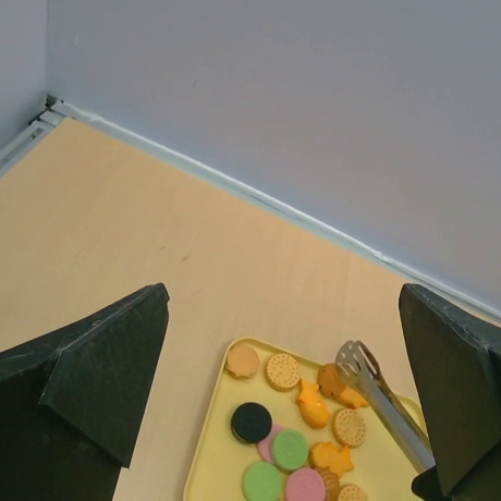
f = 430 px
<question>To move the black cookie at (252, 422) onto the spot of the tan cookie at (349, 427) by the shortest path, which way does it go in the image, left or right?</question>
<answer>right</answer>
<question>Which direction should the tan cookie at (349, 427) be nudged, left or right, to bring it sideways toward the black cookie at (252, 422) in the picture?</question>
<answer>left</answer>
